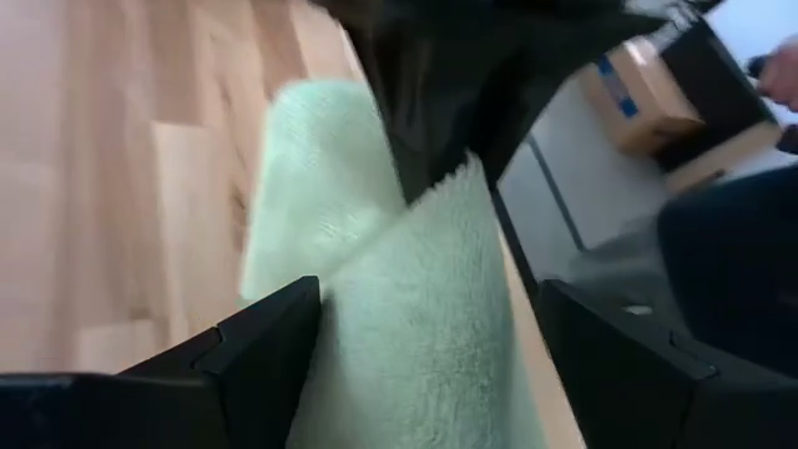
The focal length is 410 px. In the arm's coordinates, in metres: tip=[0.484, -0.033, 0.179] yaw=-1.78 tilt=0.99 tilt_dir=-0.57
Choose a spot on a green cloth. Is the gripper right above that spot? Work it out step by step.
Green cloth: pixel (412, 326)
Spot straight below the gripper: (439, 299)
Error right in the image ≈ -0.009 m
Error up in the image ≈ -0.009 m
Image right, in the arm's axes = (cos(yaw), sin(yaw)) = (cos(-1.78), sin(-1.78)) = (-0.208, -0.978)
Image up, in the arm's axes = (-sin(yaw), cos(yaw)) = (0.978, -0.208)
Move = error right * image right + error up * image up = -0.009 * (-0.208, -0.978) + (-0.009) * (0.978, -0.208) = (-0.007, 0.011) m
New position = tip + move = (0.484, -0.033) + (-0.007, 0.011) = (0.477, -0.022) m
Length of the move = sqrt((-0.007)^2 + 0.011^2) = 0.013 m
Lined up (within 0.02 m)? 0.013 < 0.02, so yes
